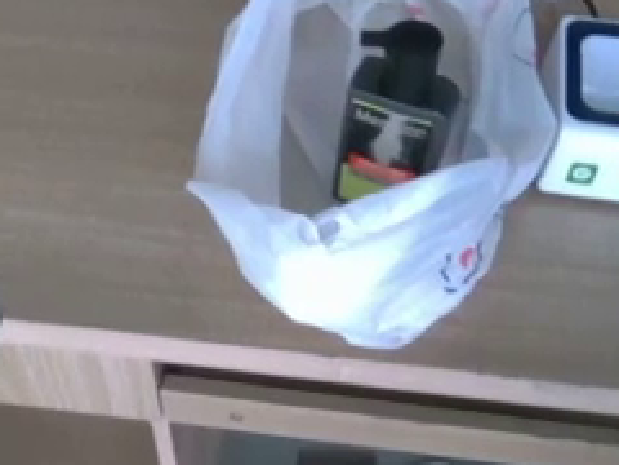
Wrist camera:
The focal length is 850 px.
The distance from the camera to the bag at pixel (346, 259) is 437 millimeters.
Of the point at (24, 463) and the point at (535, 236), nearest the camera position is the point at (535, 236).
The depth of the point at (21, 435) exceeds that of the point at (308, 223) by 658 millimeters.
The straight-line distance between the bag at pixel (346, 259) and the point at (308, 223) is 27 millimeters.
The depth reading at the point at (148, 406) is 618 millimeters.
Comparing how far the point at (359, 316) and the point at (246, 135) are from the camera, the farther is the point at (246, 135).
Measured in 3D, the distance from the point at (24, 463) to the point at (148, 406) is 542 millimeters.
